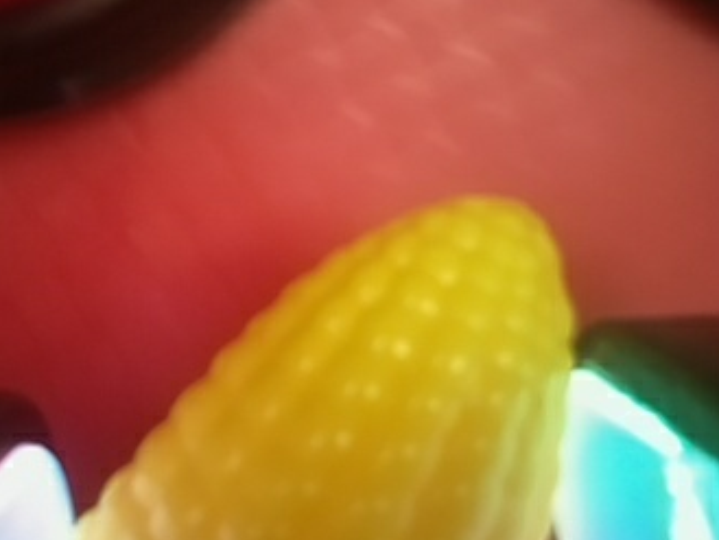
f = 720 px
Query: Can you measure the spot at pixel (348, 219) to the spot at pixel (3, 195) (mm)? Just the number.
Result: 42
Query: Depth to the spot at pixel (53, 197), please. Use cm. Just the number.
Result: 8.3
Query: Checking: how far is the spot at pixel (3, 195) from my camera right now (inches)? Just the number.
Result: 3.2
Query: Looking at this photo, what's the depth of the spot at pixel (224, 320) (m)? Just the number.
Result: 0.089
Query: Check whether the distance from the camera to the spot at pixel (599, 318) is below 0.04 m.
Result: no
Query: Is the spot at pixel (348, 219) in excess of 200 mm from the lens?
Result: no
